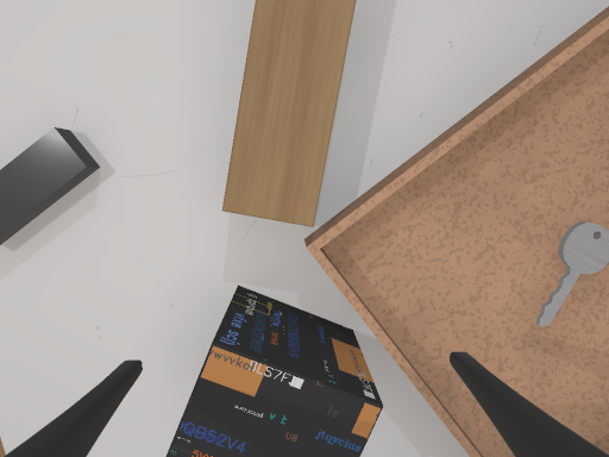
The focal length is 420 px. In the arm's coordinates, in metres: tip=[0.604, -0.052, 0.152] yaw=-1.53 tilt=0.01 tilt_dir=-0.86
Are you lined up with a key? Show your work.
Key: at (578, 262)
Spot straight below the gripper: (294, 295)
Error right in the picture ≈ 0.143 m
Error up in the picture ≈ 0.016 m
Picture right, in the arm's axes = (cos(yaw), sin(yaw)) = (cos(-1.53), sin(-1.53)) = (0.041, -0.999)
Picture up, in the arm's axes = (-sin(yaw), cos(yaw)) = (0.999, 0.041)
Move = error right × picture right + error up × picture up = 0.143 × (0.041, -0.999) + 0.016 × (0.999, 0.041) = (0.022, -0.142) m
New position = tip + move = (0.604, -0.052) + (0.022, -0.142) = (0.626, -0.194) m
Length of the move = √(0.022² + (-0.142)²) = 0.144 m
Lined up (within 0.02 m)? 0.144 ≥ 0.02, so no
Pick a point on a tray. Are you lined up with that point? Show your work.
Tray: at (493, 249)
Spot straight below the gripper: (294, 295)
Error right in the picture ≈ 0.100 m
Error up in the picture ≈ 0.023 m
Picture right, in the arm's axes = (cos(yaw), sin(yaw)) = (cos(-1.53), sin(-1.53)) = (0.041, -0.999)
Picture up, in the arm's axes = (-sin(yaw), cos(yaw)) = (0.999, 0.041)
Move = error right × picture right + error up × picture up = 0.100 × (0.041, -0.999) + 0.023 × (0.999, 0.041) = (0.027, -0.099) m
New position = tip + move = (0.604, -0.052) + (0.027, -0.099) = (0.631, -0.151) m
Length of the move = √(0.027² + (-0.099)²) = 0.103 m
Lined up (within 0.02 m)? 0.103 ≥ 0.02, so no
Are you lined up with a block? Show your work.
Block: at (287, 108)
Spot straight below the gripper: (294, 295)
Error right in the picture ≈ -0.002 m
Error up in the picture ≈ 0.089 m
Picture right, in the arm's axes = (cos(yaw), sin(yaw)) = (cos(-1.53), sin(-1.53)) = (0.041, -0.999)
Picture up, in the arm's axes = (-sin(yaw), cos(yaw)) = (0.999, 0.041)
Move = error right × picture right + error up × picture up = -0.002 × (0.041, -0.999) + 0.089 × (0.999, 0.041) = (0.089, 0.006) m
New position = tip + move = (0.604, -0.052) + (0.089, 0.006) = (0.693, -0.046) m
Length of the move = √(0.089² + 0.006²) = 0.089 m
Lined up (within 0.02 m)? 0.089 ≥ 0.02, so no
